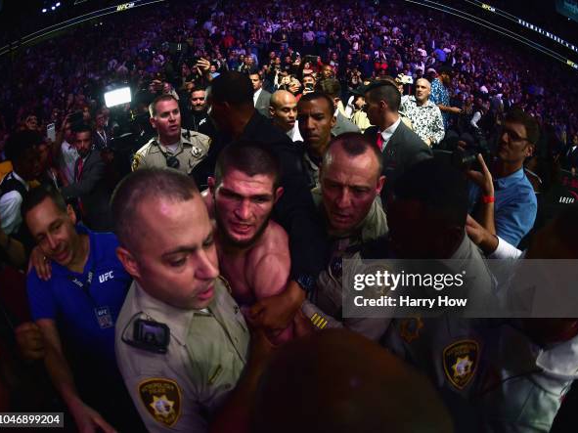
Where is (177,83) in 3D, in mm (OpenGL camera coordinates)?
(-2265, 2701, -8364)

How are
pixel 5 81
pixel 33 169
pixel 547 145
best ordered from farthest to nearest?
pixel 5 81 → pixel 547 145 → pixel 33 169

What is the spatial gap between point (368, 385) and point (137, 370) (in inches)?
34.2

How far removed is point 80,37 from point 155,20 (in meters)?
3.17

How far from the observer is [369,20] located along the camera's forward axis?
1624 centimetres

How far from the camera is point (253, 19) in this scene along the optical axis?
1537 centimetres

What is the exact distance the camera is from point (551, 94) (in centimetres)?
1442

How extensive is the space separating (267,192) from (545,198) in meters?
3.78

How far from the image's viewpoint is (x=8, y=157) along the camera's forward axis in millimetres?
3031

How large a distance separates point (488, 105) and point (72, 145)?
409 inches

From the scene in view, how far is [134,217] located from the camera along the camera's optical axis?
1217mm

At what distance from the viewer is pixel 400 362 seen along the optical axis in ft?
2.07

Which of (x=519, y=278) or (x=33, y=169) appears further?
(x=33, y=169)

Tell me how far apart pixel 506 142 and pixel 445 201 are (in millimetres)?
1402

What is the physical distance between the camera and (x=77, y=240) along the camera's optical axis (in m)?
1.89

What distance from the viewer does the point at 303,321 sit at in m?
1.56

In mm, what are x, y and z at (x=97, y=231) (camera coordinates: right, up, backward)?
(-1273, -97, -2735)

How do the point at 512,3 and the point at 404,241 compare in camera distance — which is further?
the point at 512,3

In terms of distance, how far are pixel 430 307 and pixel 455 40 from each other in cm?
1746

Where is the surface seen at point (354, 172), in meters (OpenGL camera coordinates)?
(0.29, 0.19, -1.82)

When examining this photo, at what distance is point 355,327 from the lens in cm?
145

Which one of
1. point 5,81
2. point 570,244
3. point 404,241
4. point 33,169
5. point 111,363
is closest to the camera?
point 570,244

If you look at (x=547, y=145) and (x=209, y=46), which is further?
(x=209, y=46)
